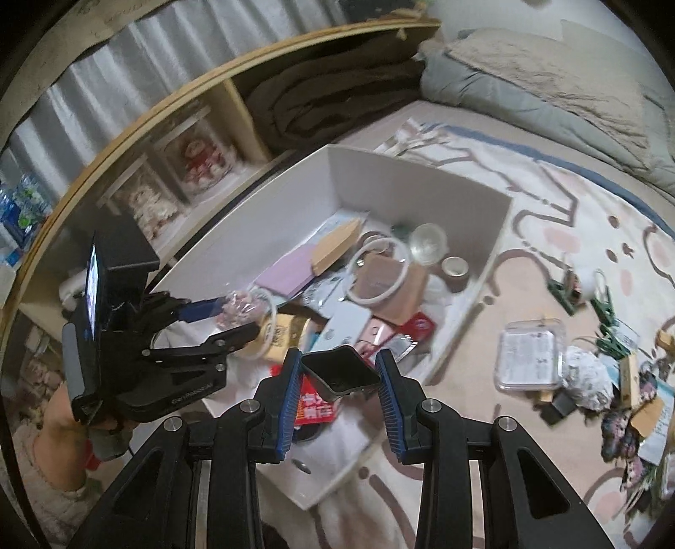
Along the viewing direction, how far away is the white box? Tell me briefly. -> It's roughly 27.3 centimeters from the lens.
Along the viewing direction, how far away is the small black square case? Tell me briefly. -> It's roughly 10.3 centimeters from the lens.
Along the viewing direction, how far away is the bag? Tell me briefly. -> It's roughly 25.3 centimeters from the lens.
How wide does the small black square case measure? Tell me briefly. -> The small black square case: about 2.5 centimeters.
Estimate the real-world distance between the small black square case at (338, 370) and the white box at (422, 182). Tell me briefly. -> They're about 25.1 centimeters apart.
